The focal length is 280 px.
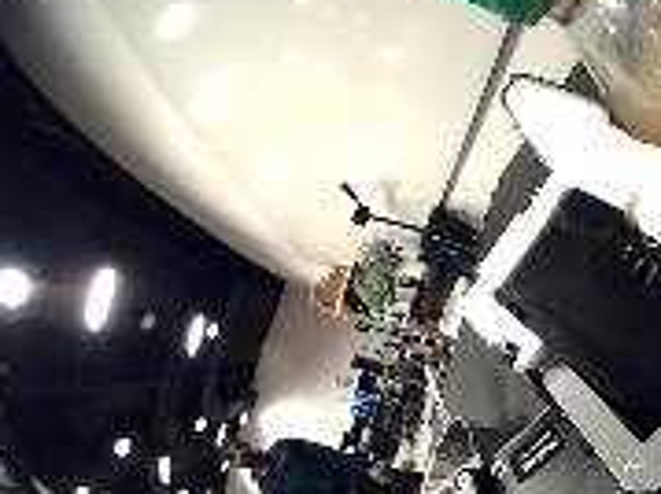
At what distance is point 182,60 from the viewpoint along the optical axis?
0.94m

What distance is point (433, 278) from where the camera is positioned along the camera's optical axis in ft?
4.82

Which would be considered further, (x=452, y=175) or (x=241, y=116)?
(x=241, y=116)

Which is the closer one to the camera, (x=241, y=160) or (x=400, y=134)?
(x=400, y=134)

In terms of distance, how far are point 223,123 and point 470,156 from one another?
3.622ft

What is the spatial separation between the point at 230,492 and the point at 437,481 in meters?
6.87

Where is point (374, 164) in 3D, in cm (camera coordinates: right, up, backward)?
(16.6, 33.2, -109.5)

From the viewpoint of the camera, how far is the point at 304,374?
19.835ft

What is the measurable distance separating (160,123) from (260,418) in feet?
21.02

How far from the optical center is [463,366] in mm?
560

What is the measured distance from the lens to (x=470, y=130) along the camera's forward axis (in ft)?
2.39

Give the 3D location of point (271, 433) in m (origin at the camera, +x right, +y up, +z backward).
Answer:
(-1.534, -4.167, -5.733)

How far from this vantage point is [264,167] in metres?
1.56

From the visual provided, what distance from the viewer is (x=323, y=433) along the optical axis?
17.797 ft

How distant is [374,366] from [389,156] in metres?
4.89

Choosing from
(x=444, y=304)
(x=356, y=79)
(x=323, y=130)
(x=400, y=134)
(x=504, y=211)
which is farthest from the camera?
(x=444, y=304)

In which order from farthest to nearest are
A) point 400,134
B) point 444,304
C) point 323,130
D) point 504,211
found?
point 444,304 → point 323,130 → point 400,134 → point 504,211

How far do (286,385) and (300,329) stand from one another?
4.302 ft

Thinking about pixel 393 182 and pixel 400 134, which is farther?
pixel 393 182

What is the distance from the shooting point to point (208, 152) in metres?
1.68

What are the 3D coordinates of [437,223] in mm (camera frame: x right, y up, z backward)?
(453, 108, -1152)

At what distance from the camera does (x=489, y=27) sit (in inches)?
16.61

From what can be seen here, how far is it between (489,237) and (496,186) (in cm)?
21.1
